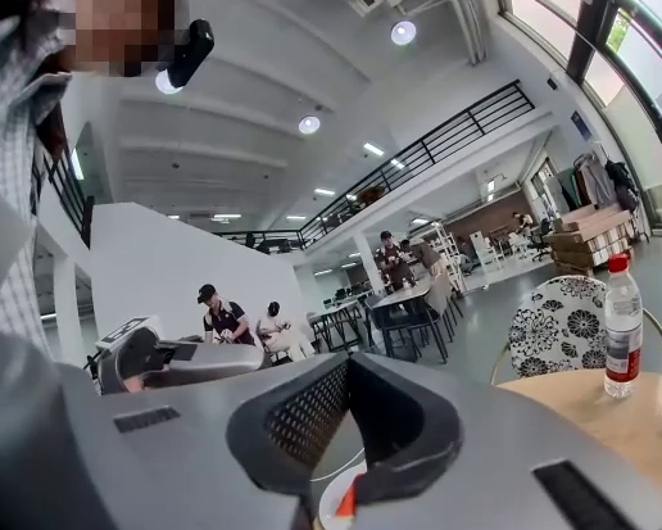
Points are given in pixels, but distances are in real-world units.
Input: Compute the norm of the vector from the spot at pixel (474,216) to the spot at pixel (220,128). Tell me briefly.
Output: Approximately 7.33m.
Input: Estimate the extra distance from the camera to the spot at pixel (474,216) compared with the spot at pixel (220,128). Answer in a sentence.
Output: The gap is 1.00m.
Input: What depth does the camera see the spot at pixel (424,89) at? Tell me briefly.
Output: 3.11m, roughly.
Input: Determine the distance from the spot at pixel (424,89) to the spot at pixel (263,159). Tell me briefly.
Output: About 4.48m.
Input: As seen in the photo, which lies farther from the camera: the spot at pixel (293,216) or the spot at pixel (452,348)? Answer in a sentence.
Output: That's the spot at pixel (293,216).
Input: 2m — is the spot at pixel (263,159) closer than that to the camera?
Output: no
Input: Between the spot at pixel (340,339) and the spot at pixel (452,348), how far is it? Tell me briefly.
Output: ~2.30m
